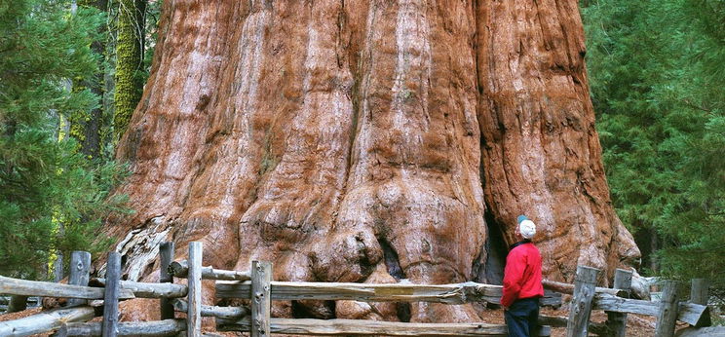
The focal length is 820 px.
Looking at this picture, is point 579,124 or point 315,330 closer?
point 315,330

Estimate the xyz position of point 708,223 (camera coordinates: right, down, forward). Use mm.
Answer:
(5113, 813, 12117)

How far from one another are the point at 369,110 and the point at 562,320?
424 cm

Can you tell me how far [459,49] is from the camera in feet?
44.0

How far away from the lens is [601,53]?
27.9 meters

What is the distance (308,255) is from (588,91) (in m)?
6.56

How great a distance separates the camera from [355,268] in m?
10.7

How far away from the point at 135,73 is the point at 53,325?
39.7 ft

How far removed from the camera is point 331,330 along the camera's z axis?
32.9ft

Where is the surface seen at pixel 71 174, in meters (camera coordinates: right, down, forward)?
(-4.55, 0.10, 12.84)

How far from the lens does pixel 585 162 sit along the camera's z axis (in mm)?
13758

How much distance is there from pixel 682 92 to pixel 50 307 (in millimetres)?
11296

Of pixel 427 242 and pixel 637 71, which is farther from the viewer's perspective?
pixel 637 71

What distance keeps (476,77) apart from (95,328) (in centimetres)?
786

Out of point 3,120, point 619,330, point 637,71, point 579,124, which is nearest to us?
point 619,330

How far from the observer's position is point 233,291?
9.95 m

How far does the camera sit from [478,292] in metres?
10.2

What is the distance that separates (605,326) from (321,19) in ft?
21.3

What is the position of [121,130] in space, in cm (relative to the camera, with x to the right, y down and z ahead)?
(-551, -88, 1875)

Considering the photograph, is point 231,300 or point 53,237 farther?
point 53,237

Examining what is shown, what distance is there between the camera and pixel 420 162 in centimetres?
1205

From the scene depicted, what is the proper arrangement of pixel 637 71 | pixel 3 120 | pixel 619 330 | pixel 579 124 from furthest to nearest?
pixel 637 71 → pixel 579 124 → pixel 3 120 → pixel 619 330

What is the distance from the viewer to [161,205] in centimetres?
1365
